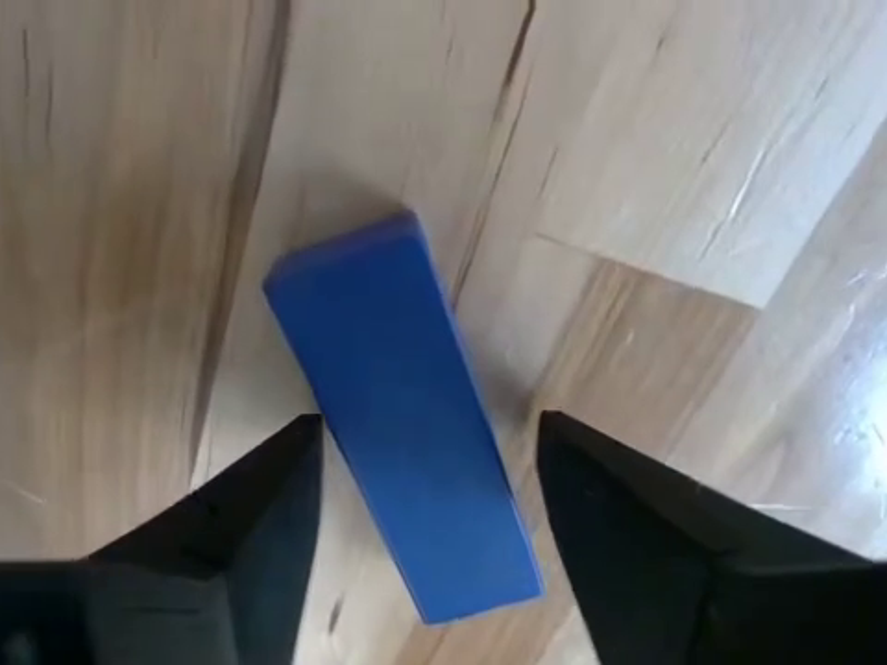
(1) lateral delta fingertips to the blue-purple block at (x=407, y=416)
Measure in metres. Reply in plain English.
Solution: That's 0.006 metres to the left.
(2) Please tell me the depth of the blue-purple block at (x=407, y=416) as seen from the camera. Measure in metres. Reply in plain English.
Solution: Depth: 0.101 metres.
